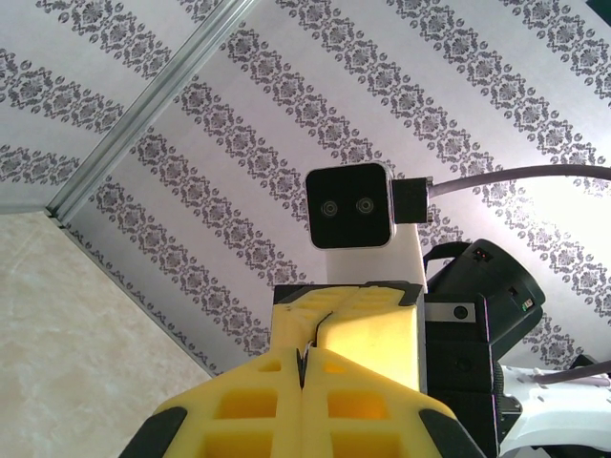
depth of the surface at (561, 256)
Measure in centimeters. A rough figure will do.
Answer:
70 cm.
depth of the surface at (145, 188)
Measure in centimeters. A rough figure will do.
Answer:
75 cm.
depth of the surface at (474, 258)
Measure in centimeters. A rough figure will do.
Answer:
24 cm.
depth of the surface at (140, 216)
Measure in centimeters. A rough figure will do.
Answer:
76 cm.
